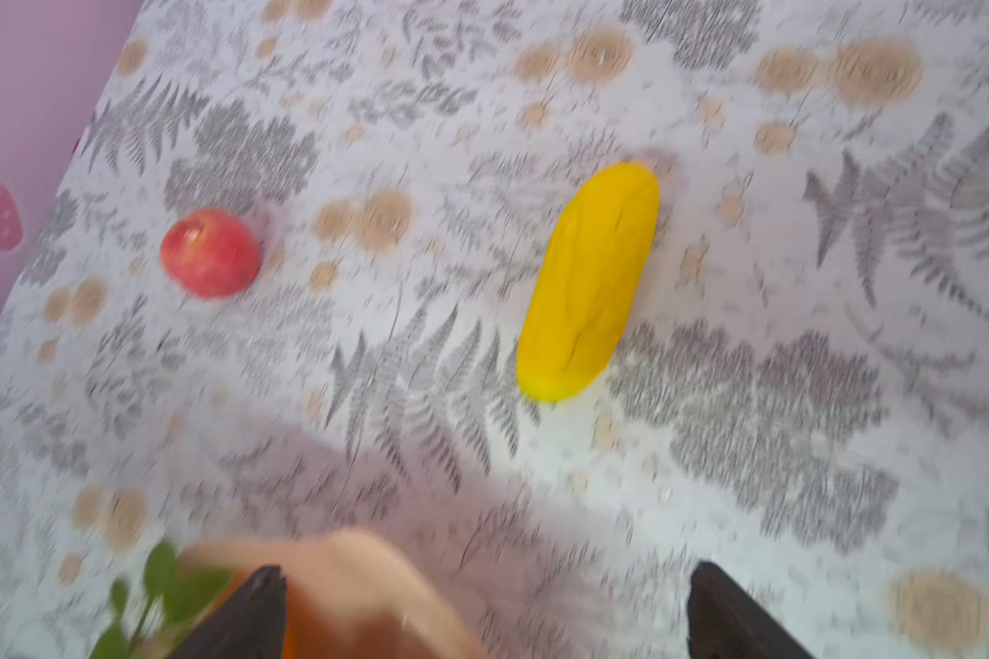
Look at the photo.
Does the small red fruit at pixel 211,251 lie on the left-hand or right-hand side of the gripper?
left
How much reach is still needed along the approach axis to get level with the small red fruit at pixel 211,251 (centimeters)? Digits only.
23.7
